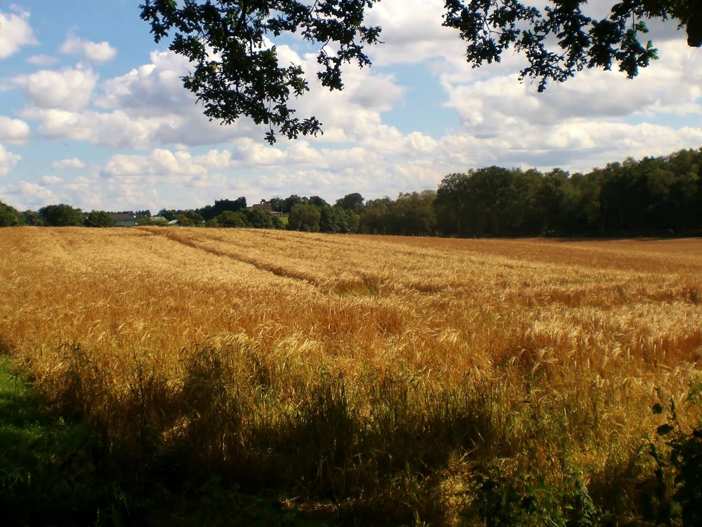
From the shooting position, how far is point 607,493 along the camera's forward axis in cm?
469

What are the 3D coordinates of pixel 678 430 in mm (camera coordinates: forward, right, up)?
(4466, 2322, -1186)

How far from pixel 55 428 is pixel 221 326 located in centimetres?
413

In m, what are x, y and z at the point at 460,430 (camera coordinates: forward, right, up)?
(5.74, 1.01, -1.55)

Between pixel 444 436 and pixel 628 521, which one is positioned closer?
pixel 628 521

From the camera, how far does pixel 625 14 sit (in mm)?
7044

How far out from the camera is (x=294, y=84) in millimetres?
8316

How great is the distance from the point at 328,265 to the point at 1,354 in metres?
19.1

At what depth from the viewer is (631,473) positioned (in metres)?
4.89

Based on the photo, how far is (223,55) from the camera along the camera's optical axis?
8.10 m

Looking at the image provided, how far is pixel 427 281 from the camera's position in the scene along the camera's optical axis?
2143 cm

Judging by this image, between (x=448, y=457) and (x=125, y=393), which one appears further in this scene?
(x=125, y=393)

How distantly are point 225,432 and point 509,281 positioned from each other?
18.0m

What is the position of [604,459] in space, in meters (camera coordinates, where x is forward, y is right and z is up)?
(5.26, 2.13, -1.64)

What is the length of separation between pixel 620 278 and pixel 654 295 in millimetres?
4982

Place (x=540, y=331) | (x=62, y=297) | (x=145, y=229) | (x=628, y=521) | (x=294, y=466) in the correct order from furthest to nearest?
(x=145, y=229)
(x=62, y=297)
(x=540, y=331)
(x=294, y=466)
(x=628, y=521)

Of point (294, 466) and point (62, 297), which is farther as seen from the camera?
point (62, 297)

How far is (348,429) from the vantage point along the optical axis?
5.57 m

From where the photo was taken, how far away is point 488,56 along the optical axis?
827cm

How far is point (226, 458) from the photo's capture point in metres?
5.29

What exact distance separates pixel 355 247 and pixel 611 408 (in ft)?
122

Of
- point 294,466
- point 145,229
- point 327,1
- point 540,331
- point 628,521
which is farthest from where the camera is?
point 145,229

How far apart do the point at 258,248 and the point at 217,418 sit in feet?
116
